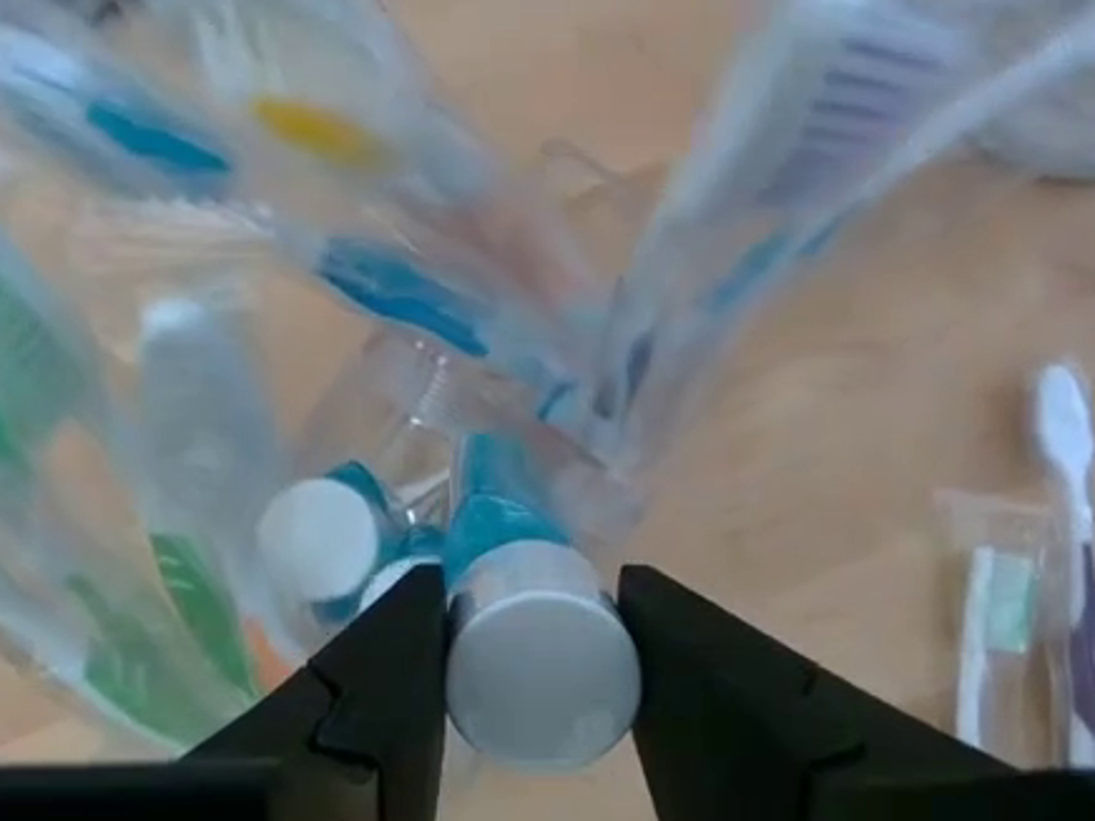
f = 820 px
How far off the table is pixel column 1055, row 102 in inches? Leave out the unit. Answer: 1.1
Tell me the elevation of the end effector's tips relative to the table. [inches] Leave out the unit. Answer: 5.3
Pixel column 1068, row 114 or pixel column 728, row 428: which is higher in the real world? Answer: pixel column 1068, row 114
